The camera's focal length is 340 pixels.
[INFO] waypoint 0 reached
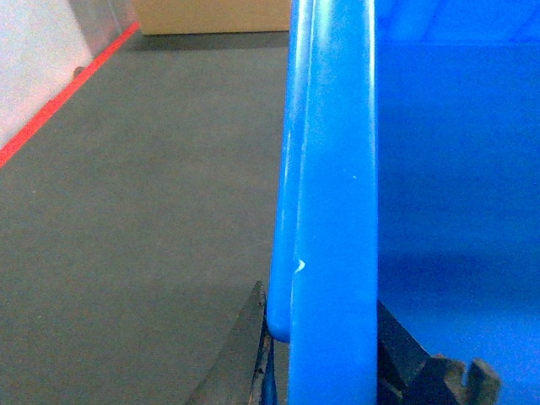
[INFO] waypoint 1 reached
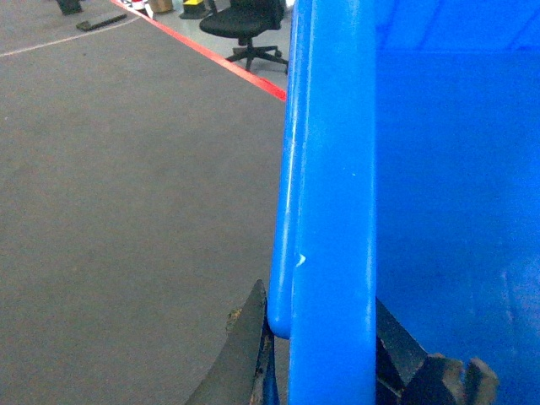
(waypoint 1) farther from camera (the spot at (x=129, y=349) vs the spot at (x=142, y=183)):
the spot at (x=142, y=183)
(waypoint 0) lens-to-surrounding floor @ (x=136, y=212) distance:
51 cm
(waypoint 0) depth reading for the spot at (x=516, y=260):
22 cm
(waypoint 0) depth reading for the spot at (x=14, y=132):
71 cm
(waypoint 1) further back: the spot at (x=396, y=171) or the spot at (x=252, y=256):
the spot at (x=252, y=256)
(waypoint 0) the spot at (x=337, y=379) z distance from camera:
6 cm
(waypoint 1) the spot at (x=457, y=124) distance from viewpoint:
25 cm
